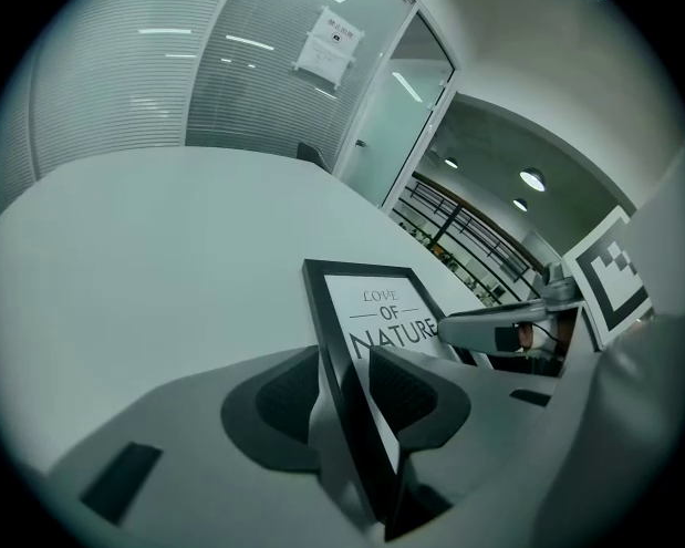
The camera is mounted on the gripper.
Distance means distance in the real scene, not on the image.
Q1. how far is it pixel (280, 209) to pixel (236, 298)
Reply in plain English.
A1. It's about 17.4 cm.

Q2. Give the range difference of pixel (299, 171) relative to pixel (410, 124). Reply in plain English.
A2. My estimate is -101.0 cm.

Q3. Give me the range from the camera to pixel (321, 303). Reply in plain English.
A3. Roughly 14.1 cm from the viewpoint.

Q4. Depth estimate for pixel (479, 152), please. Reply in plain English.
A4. Roughly 355.8 cm.

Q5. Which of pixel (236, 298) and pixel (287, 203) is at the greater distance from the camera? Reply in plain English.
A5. Farther: pixel (287, 203)

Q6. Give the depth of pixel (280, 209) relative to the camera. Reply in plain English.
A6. 24.5 cm or so.

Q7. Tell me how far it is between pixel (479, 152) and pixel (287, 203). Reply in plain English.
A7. I get 650.8 cm.

